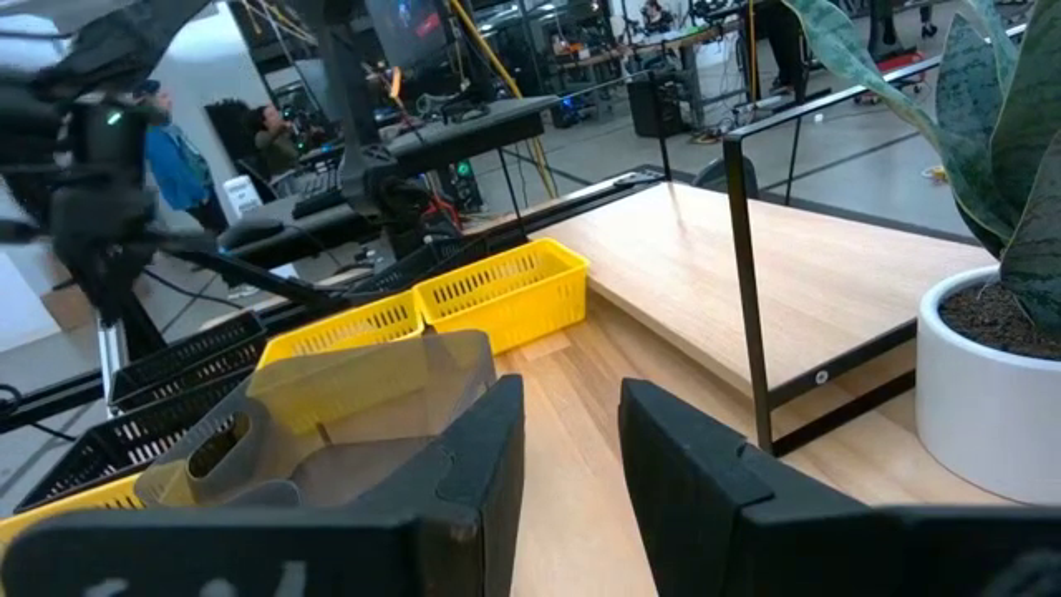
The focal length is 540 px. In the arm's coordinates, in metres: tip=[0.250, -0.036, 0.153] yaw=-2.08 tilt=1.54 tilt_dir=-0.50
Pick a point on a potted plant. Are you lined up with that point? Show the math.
Potted plant: pixel (997, 332)
Going straight down, the gripper lands: below the picture
Gap right in the picture ≈ 0.170 m
Gap up in the picture ≈ 0.111 m
Picture right, in the arm's axes = (cos(yaw), sin(yaw)) = (cos(-2.08), sin(-2.08)) = (-0.487, -0.873)
Picture up, in the arm's axes = (-sin(yaw), cos(yaw)) = (0.873, -0.487)
Move = gap right * picture right + gap up * picture up = 0.170 * (-0.487, -0.873) + 0.111 * (0.873, -0.487) = (0.014, -0.202) m
New position = tip + move = (0.250, -0.036) + (0.014, -0.202) = (0.264, -0.238) m
Length of the move = sqrt(0.014^2 + (-0.202)^2) = 0.202 m
Lined up (within 0.02 m)? 0.202 >= 0.02, so no
